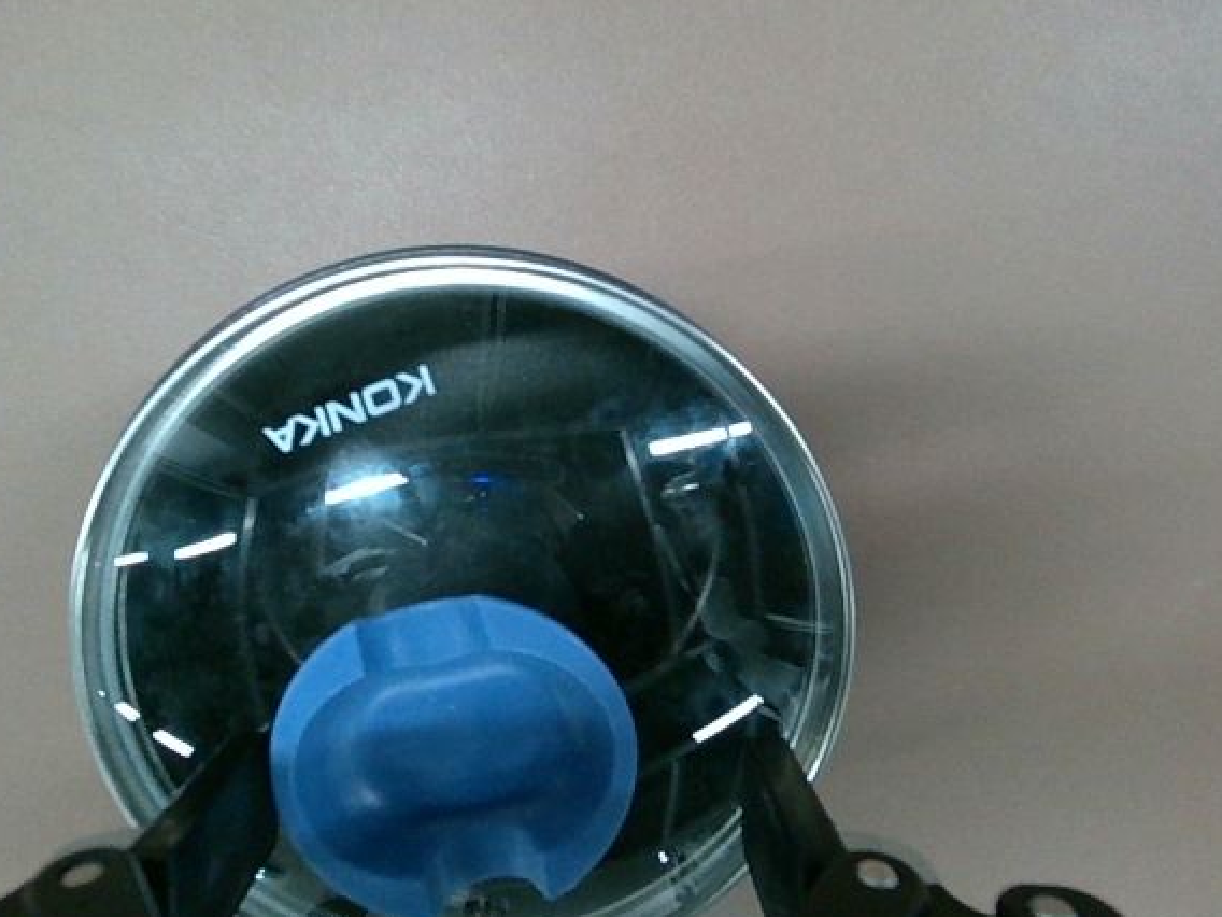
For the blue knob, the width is 61 mm.
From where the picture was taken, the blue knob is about 133 mm away.
